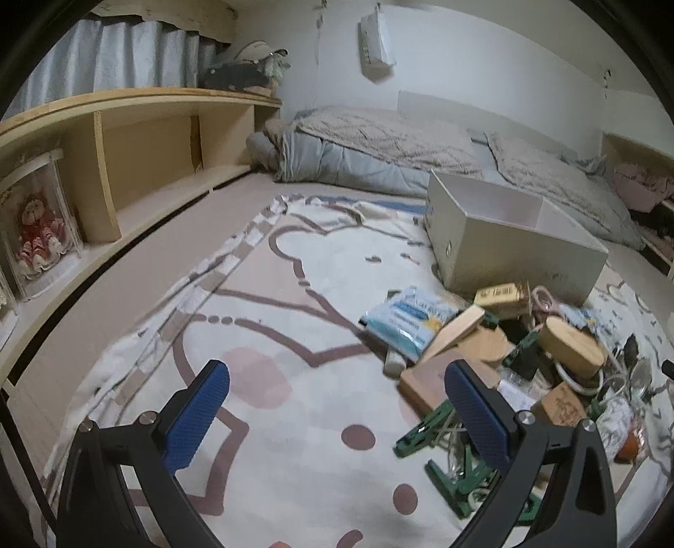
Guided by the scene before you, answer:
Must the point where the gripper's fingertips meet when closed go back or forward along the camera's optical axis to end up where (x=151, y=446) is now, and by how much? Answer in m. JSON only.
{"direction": "back", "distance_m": 0.081}

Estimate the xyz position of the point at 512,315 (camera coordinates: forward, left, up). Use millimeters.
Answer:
(248, -207, -31)

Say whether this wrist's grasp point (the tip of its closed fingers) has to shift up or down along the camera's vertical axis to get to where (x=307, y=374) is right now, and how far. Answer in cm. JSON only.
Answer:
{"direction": "down", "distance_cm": 3.6}

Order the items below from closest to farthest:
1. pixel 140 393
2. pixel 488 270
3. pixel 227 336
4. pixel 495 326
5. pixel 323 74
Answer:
pixel 140 393
pixel 227 336
pixel 495 326
pixel 488 270
pixel 323 74

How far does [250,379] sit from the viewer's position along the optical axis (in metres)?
0.188

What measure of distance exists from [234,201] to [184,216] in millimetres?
136

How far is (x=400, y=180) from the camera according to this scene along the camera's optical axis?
75.9 centimetres

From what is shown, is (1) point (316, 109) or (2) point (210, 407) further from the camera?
(1) point (316, 109)

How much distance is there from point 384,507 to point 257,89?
124.3cm

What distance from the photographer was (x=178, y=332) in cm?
20.1

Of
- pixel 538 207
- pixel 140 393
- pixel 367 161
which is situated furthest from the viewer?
pixel 367 161

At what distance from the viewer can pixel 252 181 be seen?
77.1cm

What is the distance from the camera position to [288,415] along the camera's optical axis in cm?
17.2

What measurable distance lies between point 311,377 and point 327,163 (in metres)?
0.712

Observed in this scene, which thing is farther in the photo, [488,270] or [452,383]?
[488,270]

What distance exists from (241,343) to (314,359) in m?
0.066

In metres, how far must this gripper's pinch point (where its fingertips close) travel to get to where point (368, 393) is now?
0.089

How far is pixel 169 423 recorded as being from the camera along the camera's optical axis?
6.2 centimetres

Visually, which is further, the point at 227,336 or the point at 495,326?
the point at 495,326

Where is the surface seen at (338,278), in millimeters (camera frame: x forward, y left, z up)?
(328, -5, 12)

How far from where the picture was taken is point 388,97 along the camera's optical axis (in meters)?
0.960

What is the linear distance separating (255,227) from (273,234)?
31 mm

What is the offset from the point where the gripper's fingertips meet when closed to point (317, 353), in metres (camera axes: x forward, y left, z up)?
(0.094, 0.015, -0.022)

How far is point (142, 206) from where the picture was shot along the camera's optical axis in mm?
508

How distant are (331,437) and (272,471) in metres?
0.049

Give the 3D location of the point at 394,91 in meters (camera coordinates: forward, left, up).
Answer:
(0.936, -0.280, 0.928)

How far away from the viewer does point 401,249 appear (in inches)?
16.75
